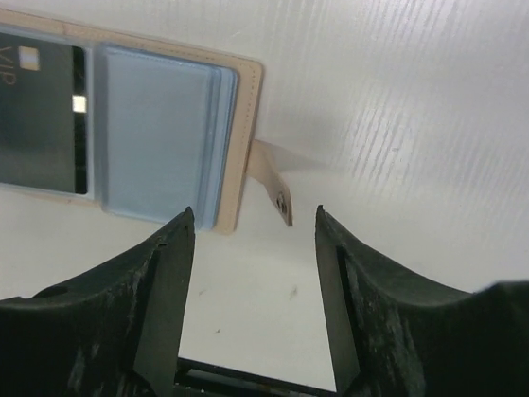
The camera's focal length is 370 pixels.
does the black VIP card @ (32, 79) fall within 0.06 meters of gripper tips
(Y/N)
N.
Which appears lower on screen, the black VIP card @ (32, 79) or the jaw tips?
The jaw tips.
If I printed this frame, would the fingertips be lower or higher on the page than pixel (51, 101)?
Lower.
